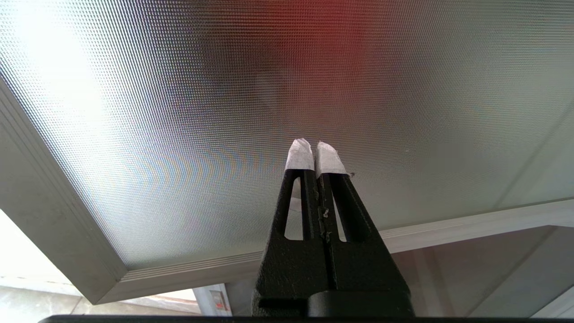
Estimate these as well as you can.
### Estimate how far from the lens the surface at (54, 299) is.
111.6 cm

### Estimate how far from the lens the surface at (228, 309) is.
60.9 cm

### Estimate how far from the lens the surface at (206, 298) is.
58.9 cm

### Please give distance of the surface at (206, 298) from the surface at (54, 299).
95.4 cm

